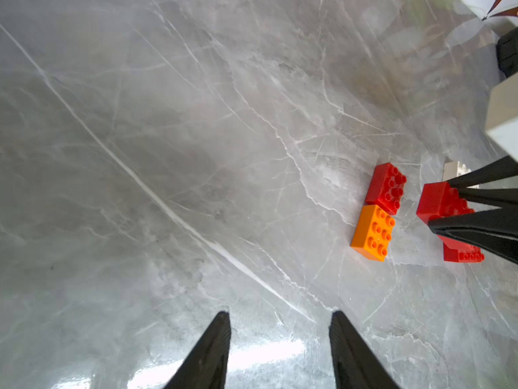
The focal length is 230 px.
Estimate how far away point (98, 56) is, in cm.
15.5
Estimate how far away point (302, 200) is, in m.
0.222
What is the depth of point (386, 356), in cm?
25.4
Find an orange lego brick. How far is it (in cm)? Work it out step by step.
Pixel: (373, 233)
Edges: (356, 226), (391, 238)
Size in the image = sqrt((391 - 356)^2 + (238 - 226)^2) = 37 px
True size: about 3.9 cm
Depth = focal length * true size / size in the image = 230 * 3.9 / 37 = 24.2 cm
